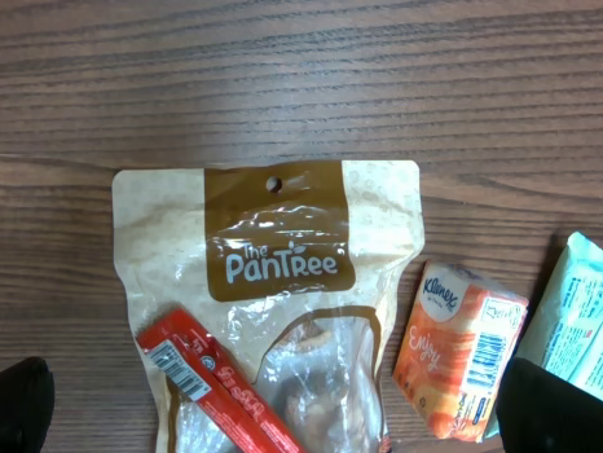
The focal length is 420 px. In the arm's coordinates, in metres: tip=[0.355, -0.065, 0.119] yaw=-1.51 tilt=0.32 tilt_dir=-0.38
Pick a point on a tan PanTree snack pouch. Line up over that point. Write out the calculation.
Tan PanTree snack pouch: at (272, 247)
Where the gripper would land: (237, 268)
Offset right in the image ≈ 0.018 m
Offset up in the image ≈ 0.009 m
Image right, in the arm's axes = (cos(yaw), sin(yaw)) = (cos(-1.51), sin(-1.51)) = (0.061, -0.998)
Image up, in the arm's axes = (-sin(yaw), cos(yaw)) = (0.998, 0.061)
Move = offset right * image right + offset up * image up = 0.018 * (0.061, -0.998) + 0.009 * (0.998, 0.061) = (0.010, -0.017) m
Target = tip + move = (0.355, -0.065) + (0.010, -0.017) = (0.365, -0.082) m
Distance to move = sqrt(0.010^2 + (-0.017)^2) = 0.01972 m
Lined up to begin with (within 0.02 m)? 0.01972 < 0.02, so yes
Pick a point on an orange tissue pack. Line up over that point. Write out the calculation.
Orange tissue pack: at (467, 312)
Where the gripper would land: (237, 268)
Offset right in the image ≈ 0.103 m
Offset up in the image ≈ -0.017 m
Image right, in the arm's axes = (cos(yaw), sin(yaw)) = (cos(-1.51), sin(-1.51)) = (0.061, -0.998)
Image up, in the arm's axes = (-sin(yaw), cos(yaw)) = (0.998, 0.061)
Move = offset right * image right + offset up * image up = 0.103 * (0.061, -0.998) + (-0.017) * (0.998, 0.061) = (-0.011, -0.104) m
Target = tip + move = (0.355, -0.065) + (-0.011, -0.104) = (0.344, -0.169) m
Distance to move = sqrt((-0.011)^2 + (-0.104)^2) = 0.105 m
Lined up to begin with (within 0.02 m)? 0.105 >= 0.02, so no
